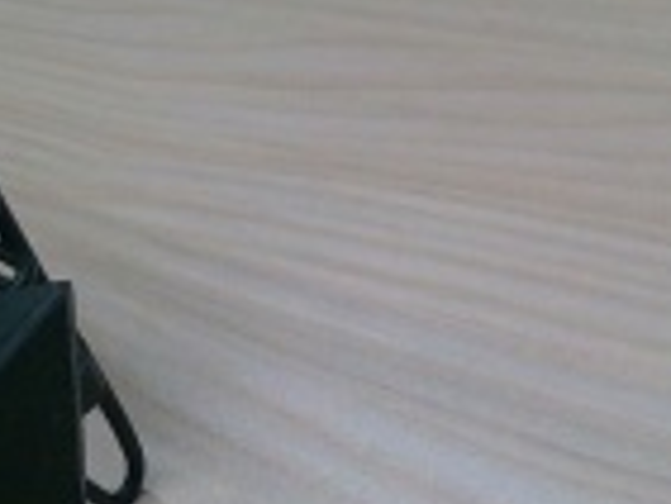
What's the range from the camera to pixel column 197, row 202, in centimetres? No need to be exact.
23
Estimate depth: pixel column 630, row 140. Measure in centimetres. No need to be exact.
22
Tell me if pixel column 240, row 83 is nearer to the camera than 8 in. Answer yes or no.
no
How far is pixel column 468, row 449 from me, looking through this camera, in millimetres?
163
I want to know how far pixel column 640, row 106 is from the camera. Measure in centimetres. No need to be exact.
22
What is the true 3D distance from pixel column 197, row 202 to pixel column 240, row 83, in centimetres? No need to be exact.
5
